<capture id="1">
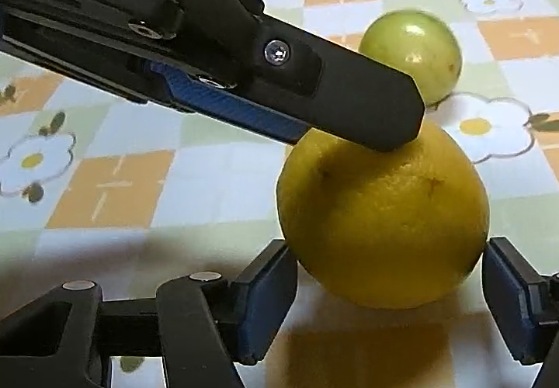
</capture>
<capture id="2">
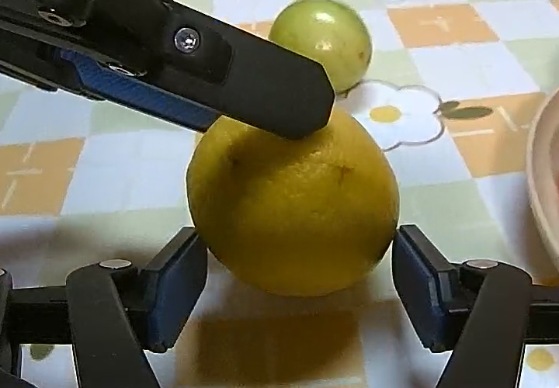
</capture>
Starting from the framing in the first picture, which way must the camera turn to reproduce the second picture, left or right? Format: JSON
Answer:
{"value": "right"}
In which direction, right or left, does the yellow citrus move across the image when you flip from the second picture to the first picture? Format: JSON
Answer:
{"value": "right"}
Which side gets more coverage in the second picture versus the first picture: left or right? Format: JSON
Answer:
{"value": "right"}
